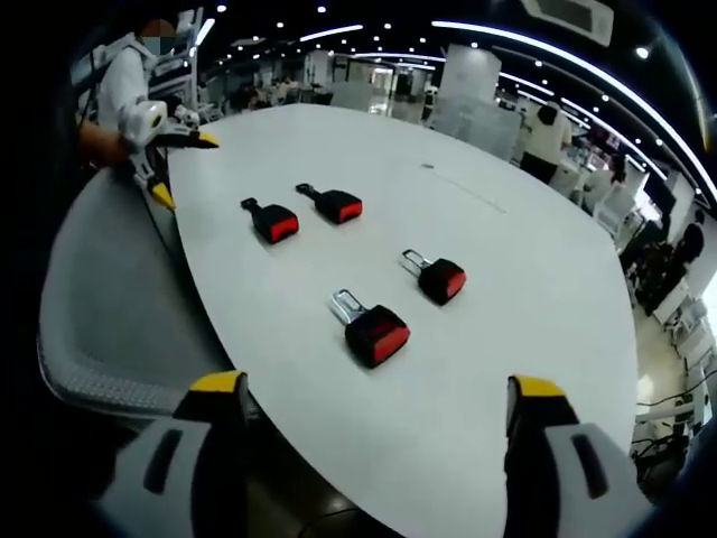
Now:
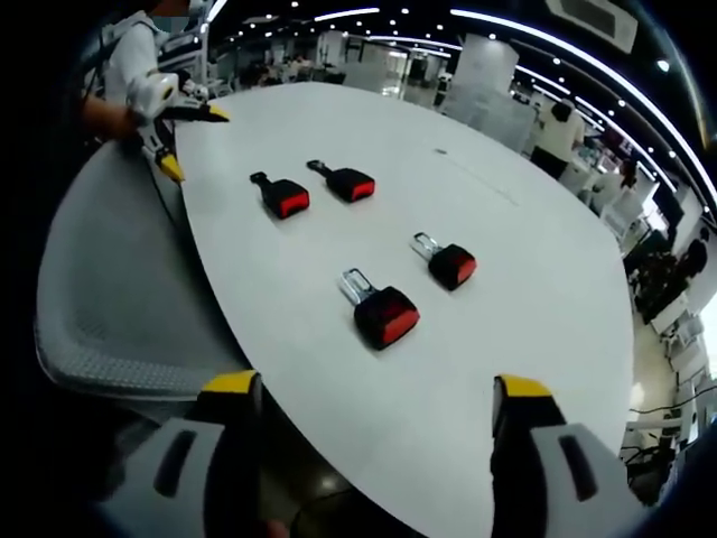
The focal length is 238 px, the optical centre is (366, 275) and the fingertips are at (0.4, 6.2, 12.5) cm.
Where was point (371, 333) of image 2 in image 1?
[362, 352]
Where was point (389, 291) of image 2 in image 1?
[378, 310]
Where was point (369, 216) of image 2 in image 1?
[357, 237]
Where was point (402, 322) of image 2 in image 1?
[393, 339]
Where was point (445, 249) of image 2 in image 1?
[433, 264]
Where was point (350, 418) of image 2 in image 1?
[345, 436]
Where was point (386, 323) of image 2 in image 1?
[376, 342]
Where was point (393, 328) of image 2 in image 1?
[384, 346]
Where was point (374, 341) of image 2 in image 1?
[366, 359]
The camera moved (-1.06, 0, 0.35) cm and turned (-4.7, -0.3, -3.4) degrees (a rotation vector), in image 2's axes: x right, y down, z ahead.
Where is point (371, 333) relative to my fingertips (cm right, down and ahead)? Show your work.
In image 1: (362, 352)
Lens distortion: small
Without the rotation = (362, 352) rotated by (4.7, 0.3, 3.4) degrees = (359, 331)
Shift in x = 359 - 371 = -12 px
Pixels from centre = 359 - 366 = -7 px
Depth = (focal length * move right - pixels from centre * move ahead) / shift = (238 * (-1.06) - (-7) * 0.35) / (-12) = (-252.28 - (-2.45)) / (-12) = -249.83 / (-12) = 20.8 cm
Right of the camera = (x - centre x) * depth / focal length = (371 - 366) * 20.8 / 238 = 0.4 cm
Down from the camera = (y - centre y) * depth / focal length = (333 - 275) * 20.8 / 238 = 5.1 cm
Offset = (right, down, depth) - fingertips = (0.4, 5.1, 20.8) - (0.4, 6.2, 12.5) = (0.0, -1.1, 8.3) cm
Would closing now pinch that exact spot? no
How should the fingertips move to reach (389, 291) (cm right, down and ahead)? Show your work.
In image 1: (378, 310)
Lens distortion: small
Without the rotation = (378, 310) rotated by (4.7, 0.3, 3.4) degrees = (378, 291)
Shift in x = 378 - 389 = -11 px
Pixels from centre = 378 - 366 = 12 px
Depth = (focal length * move right - pixels from centre * move ahead) / shift = (238 * (-1.06) - 12 * 0.35) / (-11) = (-252.28 - 4.2) / (-11) = -256.48 / (-11) = 23.3 cm
Right of the camera = (x - centre x) * depth / focal length = (389 - 366) * 23.3 / 238 = 2.3 cm
Down from the camera = (y - centre y) * depth / focal length = (291 - 275) * 23.3 / 238 = 1.6 cm
Offset = (right, down, depth) - fingertips = (2.3, 1.6, 23.3) - (0.4, 6.2, 12.5) = (1.9, -4.6, 10.8) cm
Would closing now pinch that exact spot? no
